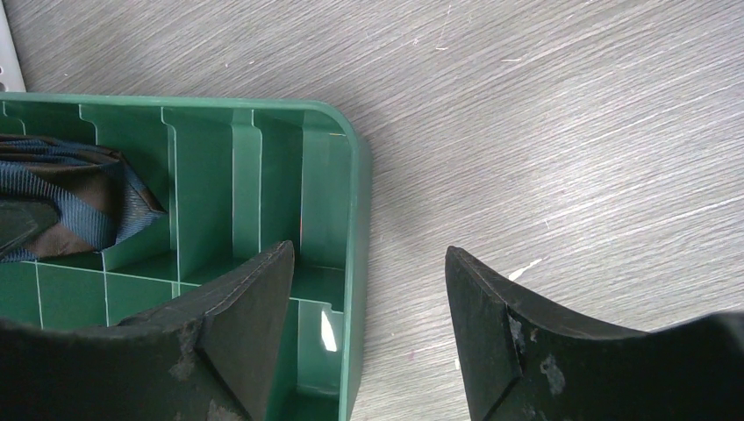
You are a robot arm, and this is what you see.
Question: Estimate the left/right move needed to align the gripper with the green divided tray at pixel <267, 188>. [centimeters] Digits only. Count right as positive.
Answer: -6.7

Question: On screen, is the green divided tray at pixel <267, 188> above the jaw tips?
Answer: yes

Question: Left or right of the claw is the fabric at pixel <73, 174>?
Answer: left

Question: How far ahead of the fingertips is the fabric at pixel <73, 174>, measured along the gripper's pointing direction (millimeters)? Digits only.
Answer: 73

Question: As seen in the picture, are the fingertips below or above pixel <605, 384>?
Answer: above

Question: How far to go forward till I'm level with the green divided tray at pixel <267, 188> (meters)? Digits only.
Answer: 0.088

